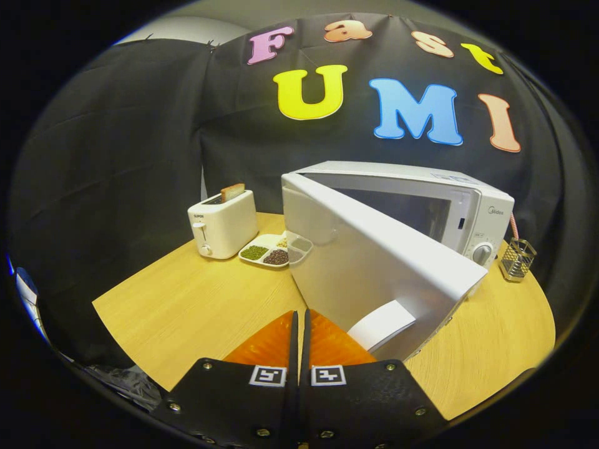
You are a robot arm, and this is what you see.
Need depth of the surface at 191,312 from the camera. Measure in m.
0.328 m

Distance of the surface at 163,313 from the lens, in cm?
31.4 cm

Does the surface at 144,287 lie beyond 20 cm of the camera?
yes

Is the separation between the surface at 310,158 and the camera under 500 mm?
no

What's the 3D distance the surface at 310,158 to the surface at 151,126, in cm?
76.4 cm

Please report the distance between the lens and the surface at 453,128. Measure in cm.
50.0 cm

